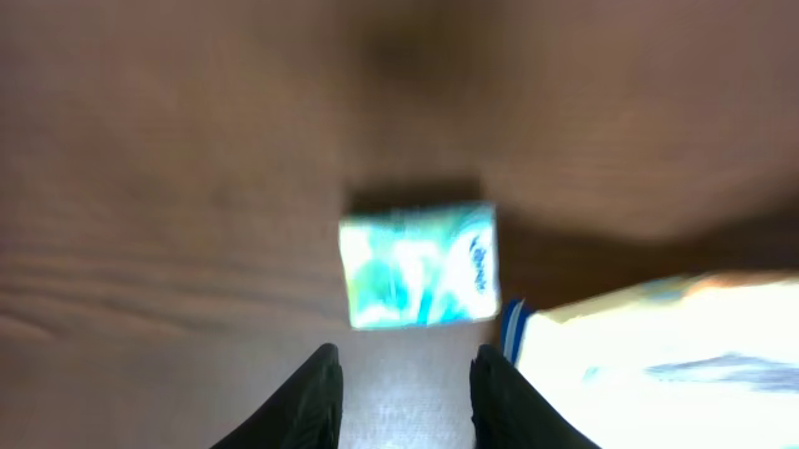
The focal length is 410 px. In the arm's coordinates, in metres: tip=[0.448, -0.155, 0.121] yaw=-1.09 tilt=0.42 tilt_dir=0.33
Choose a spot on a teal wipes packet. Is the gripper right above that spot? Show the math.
Teal wipes packet: at (417, 253)
Going straight down, the gripper lands at: (387, 290)
Error right in the picture ≈ 0.014 m
Error up in the picture ≈ 0.018 m
Picture right, in the arm's axes = (cos(yaw), sin(yaw)) = (cos(-1.09), sin(-1.09)) = (0.462, -0.887)
Picture up, in the arm's axes = (-sin(yaw), cos(yaw)) = (0.887, 0.462)
Move = error right × picture right + error up × picture up = 0.014 × (0.462, -0.887) + 0.018 × (0.887, 0.462) = (0.022, -0.004) m
New position = tip + move = (0.448, -0.155) + (0.022, -0.004) = (0.470, -0.159) m
Length of the move = √(0.022² + (-0.004)²) = 0.022 m
Lined up (within 0.02 m)? 0.022 ≥ 0.02, so no
